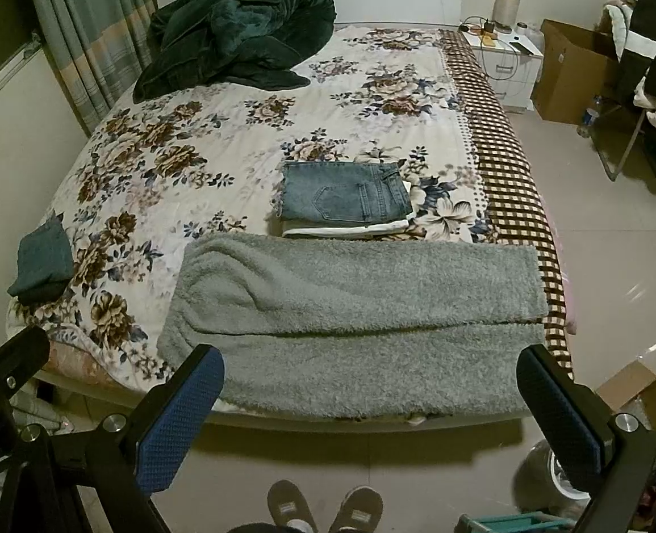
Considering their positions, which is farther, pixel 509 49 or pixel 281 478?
pixel 509 49

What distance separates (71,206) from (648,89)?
110.65 inches

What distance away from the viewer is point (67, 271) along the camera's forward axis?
3.148ft

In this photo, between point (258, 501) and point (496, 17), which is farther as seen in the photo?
point (496, 17)

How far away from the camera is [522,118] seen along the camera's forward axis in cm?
197.5

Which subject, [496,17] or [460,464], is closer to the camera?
[460,464]

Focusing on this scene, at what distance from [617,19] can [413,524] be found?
2697mm

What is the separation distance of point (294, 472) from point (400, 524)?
41.6 centimetres

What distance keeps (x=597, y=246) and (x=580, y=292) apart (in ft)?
1.133

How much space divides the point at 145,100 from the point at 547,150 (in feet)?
7.824

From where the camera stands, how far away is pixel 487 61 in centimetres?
167.1

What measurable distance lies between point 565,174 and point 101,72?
2.823 meters

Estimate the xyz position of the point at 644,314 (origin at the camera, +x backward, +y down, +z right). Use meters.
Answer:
(-1.234, 0.278, 1.592)

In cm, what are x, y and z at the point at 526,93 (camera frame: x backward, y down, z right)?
(-182.7, -113.8, 128.3)

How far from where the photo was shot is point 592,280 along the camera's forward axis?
1369 millimetres

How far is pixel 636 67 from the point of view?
1.105m

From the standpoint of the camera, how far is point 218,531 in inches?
38.01

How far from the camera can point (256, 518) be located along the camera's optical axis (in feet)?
3.267

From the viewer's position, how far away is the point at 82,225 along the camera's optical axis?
43.21 inches

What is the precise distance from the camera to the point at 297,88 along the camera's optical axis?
138.7 centimetres

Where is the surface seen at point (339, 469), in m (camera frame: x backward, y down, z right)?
(-1.085, 0.714, 0.023)
